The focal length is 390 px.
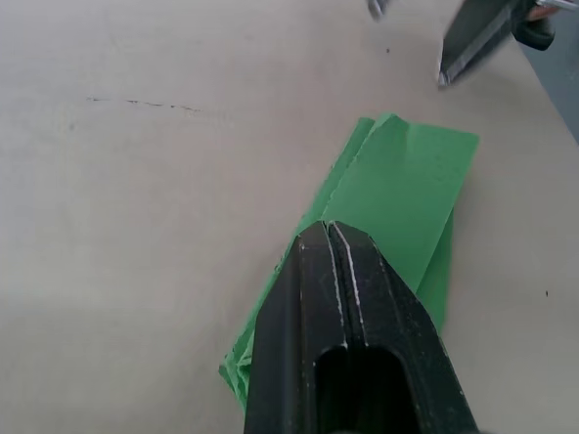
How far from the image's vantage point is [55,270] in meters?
0.100

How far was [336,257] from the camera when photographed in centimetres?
7.2

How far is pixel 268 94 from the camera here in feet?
0.506

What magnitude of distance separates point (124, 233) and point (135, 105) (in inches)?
2.11

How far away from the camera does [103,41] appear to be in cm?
15.5

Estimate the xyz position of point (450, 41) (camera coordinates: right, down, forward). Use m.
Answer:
(0.057, -0.062, 0.132)

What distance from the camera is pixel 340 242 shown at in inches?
2.99

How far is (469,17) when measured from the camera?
5.22 inches

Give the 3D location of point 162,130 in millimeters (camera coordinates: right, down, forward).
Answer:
(-44, -30, 134)

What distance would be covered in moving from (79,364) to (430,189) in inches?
4.20

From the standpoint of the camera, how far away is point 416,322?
0.063m

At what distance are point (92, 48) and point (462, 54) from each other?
0.458ft

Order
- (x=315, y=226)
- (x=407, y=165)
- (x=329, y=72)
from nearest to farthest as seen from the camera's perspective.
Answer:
(x=315, y=226)
(x=407, y=165)
(x=329, y=72)

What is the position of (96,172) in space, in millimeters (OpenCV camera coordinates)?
(-60, -14, 120)

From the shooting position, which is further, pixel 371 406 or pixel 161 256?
pixel 161 256

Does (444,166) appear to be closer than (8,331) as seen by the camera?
No

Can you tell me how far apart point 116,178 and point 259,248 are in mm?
50

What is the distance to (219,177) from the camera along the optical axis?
0.127 metres

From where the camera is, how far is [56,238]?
0.105 metres

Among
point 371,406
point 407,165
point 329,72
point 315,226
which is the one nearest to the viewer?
point 371,406

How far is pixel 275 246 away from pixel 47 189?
0.069 metres

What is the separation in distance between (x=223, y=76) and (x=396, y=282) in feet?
0.395

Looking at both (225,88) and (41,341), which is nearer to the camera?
(41,341)
